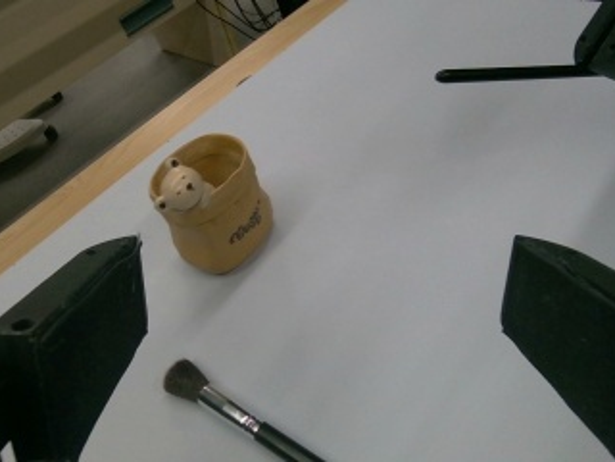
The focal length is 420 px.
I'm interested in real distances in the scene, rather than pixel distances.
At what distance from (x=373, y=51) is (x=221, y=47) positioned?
1403mm

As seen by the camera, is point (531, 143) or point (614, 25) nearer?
point (614, 25)

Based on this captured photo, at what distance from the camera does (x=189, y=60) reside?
6.325ft

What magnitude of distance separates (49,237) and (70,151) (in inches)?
58.50

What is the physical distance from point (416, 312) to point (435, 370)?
0.039 m

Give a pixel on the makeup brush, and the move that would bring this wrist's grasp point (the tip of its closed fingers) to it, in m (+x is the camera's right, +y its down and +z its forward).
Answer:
[233,412], offset (-0.048, 0.103, 0.137)

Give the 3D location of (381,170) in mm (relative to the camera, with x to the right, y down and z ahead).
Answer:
(64, -53, 370)

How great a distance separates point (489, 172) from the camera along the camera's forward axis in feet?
1.130

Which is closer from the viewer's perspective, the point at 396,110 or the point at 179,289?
the point at 179,289

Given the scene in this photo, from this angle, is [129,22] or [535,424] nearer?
[535,424]

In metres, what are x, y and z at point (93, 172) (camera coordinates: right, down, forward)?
(-0.262, -0.071, 0.492)

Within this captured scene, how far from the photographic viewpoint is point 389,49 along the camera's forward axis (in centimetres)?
49.0

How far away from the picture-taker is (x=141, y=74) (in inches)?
76.80

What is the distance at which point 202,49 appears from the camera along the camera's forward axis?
1817 millimetres

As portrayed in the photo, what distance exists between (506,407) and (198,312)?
0.688ft

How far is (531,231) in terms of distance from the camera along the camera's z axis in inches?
11.90

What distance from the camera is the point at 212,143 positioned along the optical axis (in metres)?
0.323

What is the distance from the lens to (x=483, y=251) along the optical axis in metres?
0.299
